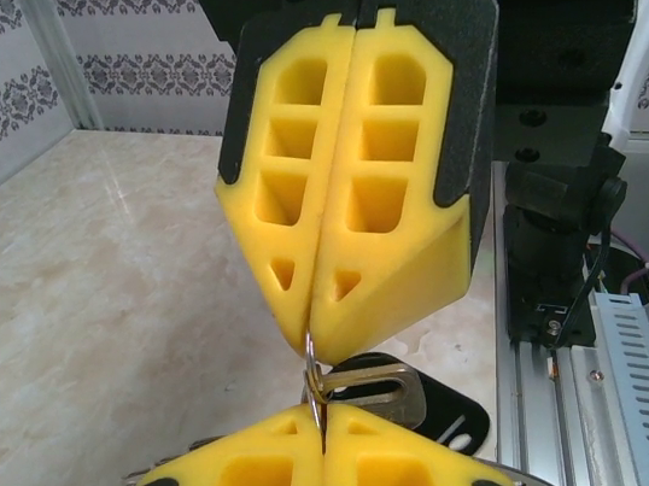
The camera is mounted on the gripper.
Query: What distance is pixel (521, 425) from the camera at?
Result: Maybe 35.3 cm.
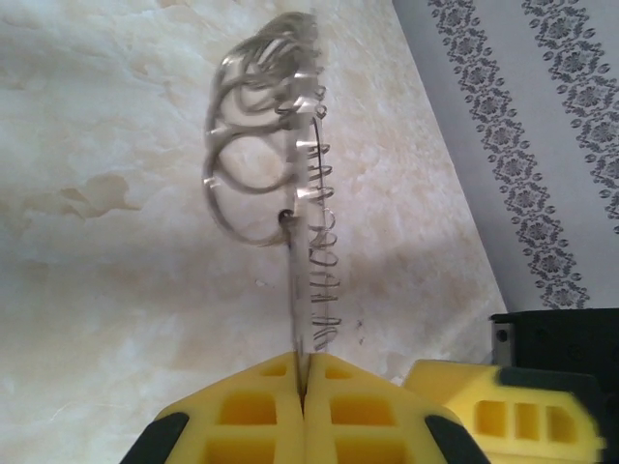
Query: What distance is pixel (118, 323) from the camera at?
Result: Maybe 22.1 cm.
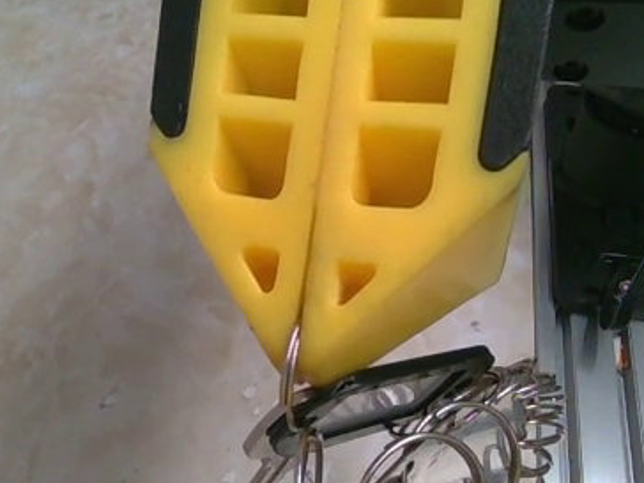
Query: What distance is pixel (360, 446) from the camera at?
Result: Maybe 33.4 cm.
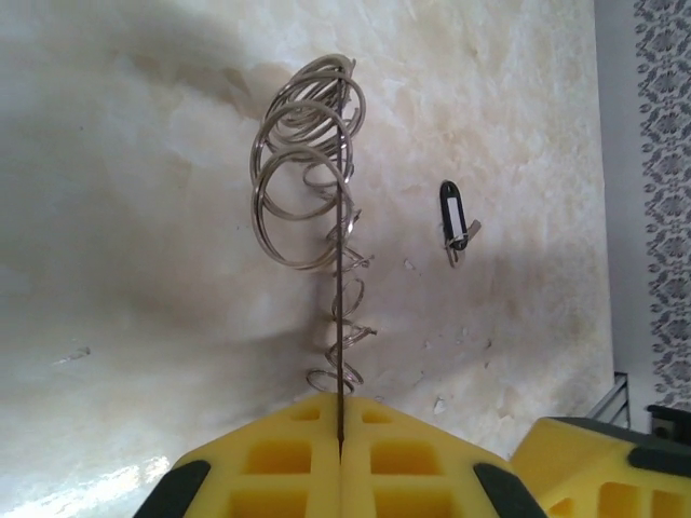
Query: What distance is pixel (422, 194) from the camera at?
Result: Maybe 27.4 cm.
